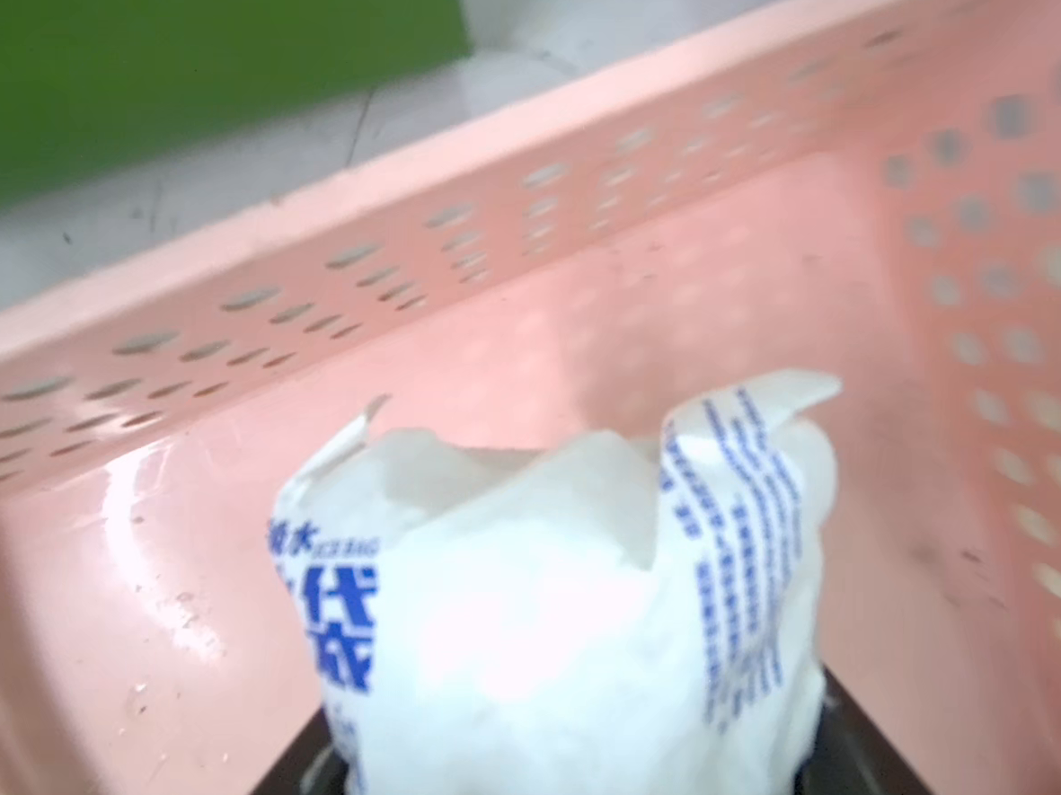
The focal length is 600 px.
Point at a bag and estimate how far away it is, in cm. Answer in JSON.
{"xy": [560, 611], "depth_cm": 6.0}
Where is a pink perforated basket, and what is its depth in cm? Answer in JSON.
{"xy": [21, 682], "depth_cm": 14.4}
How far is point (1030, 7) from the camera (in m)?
0.102
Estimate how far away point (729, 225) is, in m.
0.167
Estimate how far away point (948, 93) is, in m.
0.126
